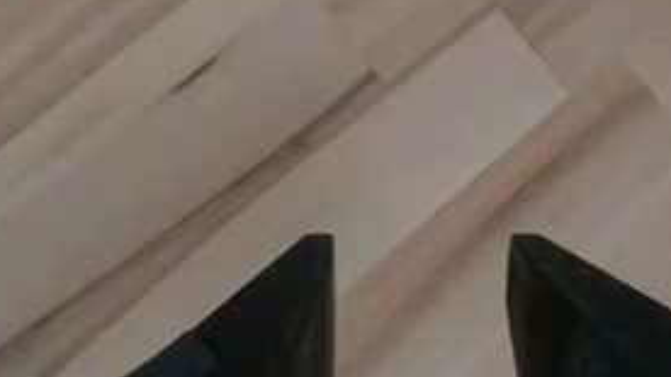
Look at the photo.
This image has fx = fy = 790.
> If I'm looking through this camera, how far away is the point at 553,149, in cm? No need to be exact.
It's 29 centimeters away.
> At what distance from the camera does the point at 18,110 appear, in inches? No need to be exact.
It's roughly 11 inches from the lens.
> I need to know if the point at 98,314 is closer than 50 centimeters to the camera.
Yes
